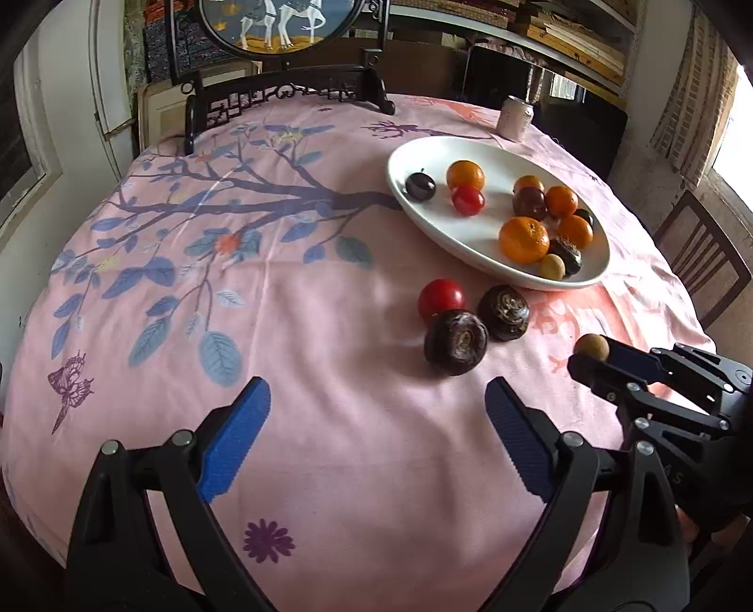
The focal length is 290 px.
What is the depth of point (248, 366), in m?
0.16
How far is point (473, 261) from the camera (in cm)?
20.1
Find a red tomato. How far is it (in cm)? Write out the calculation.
Location: (443, 294)
Edges: (417, 307), (461, 289)
Apparent size = sqrt((461 - 417)**2 + (307 - 289)**2) = 48 px
Real size ~ 3.1 cm
Depth = focal length * real size / apparent size = 290 * 3.1 / 48 = 18.7 cm
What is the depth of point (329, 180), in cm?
29.0
